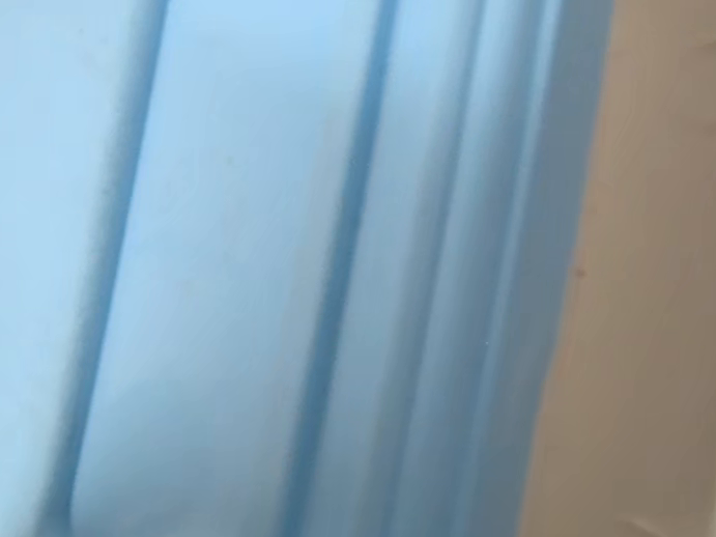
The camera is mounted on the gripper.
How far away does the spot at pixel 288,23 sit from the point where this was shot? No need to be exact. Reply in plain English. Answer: Along the camera's viewing axis, the spot at pixel 288,23 is 3 in out.
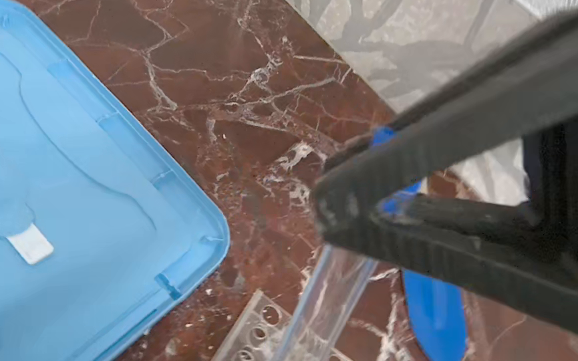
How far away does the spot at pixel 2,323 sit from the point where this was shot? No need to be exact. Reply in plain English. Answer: Along the camera's viewing axis, the spot at pixel 2,323 is 11 in out.
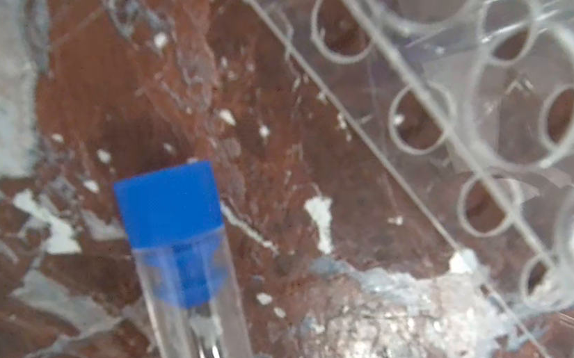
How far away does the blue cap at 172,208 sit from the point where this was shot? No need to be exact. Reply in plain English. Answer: Along the camera's viewing axis, the blue cap at 172,208 is 3 in out.
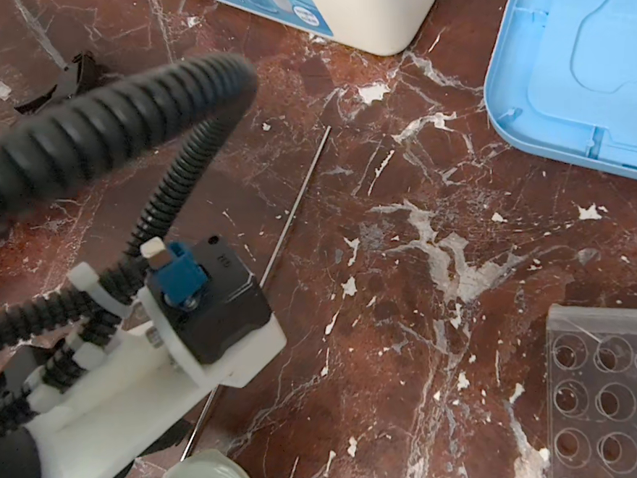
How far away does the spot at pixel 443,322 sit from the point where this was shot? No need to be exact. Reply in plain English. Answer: Along the camera's viewing axis, the spot at pixel 443,322 is 10 in out.
